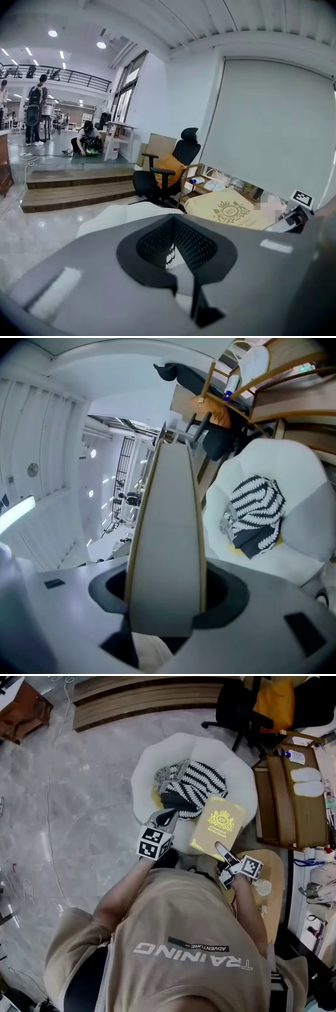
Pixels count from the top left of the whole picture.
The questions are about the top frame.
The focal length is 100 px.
How much distance separates the camera from the book at 225,208, in feet? Digits only. Answer: 0.7
How much distance separates the camera from the point at 115,128, in feet? Digits only. Answer: 5.3
How much distance separates the camera from the point at 187,192, in feet? Digits only. Answer: 3.7
How much distance separates the camera from the point at 109,185, in feet? Digits only. Answer: 4.6
How much distance separates the camera from the point at 149,132, in feet? Digits only. Answer: 6.2
